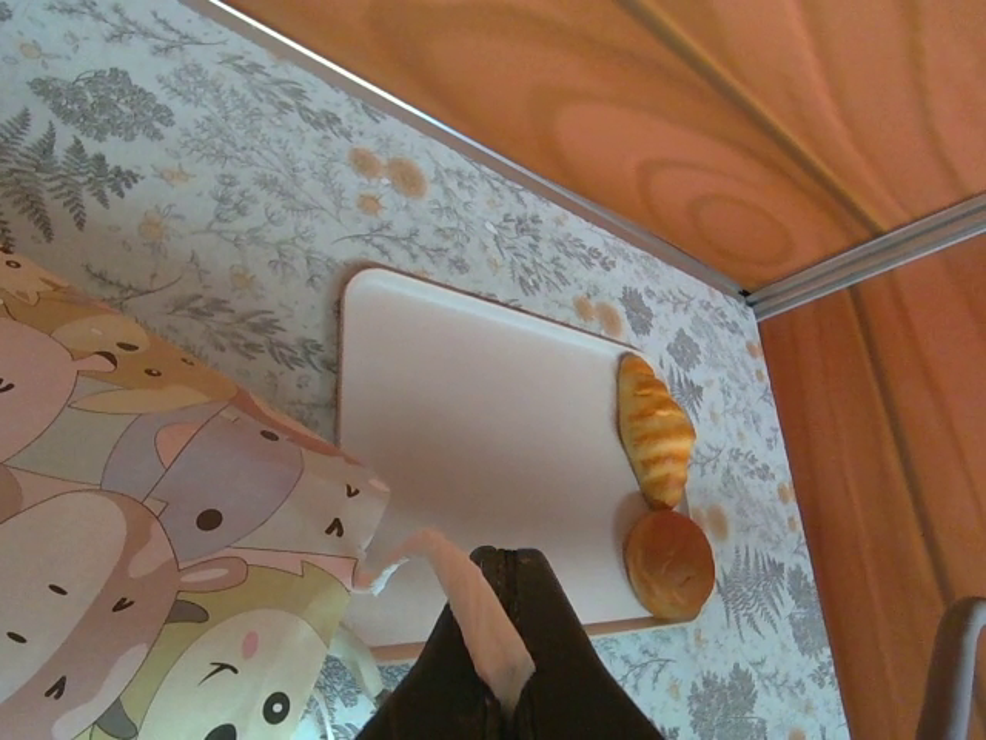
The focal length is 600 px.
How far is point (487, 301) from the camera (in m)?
0.523
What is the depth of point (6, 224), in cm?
31.3
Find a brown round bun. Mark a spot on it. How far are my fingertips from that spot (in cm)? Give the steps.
Where the fingertips would meet: pixel (504, 575), depth: about 9.6 cm
Brown round bun: pixel (669, 565), depth: about 50.7 cm
Forward = object depth - fingertip depth = 50.7 - 9.6 = 41.1 cm
Right of the fingertips: about 14.7 cm
Down from the fingertips: about 13.3 cm
Straight-line distance = sqrt(forward^2 + right^2 + down^2) = sqrt(41.1^2 + 14.7^2 + 13.3^2) = 45.6 cm
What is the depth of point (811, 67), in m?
0.565
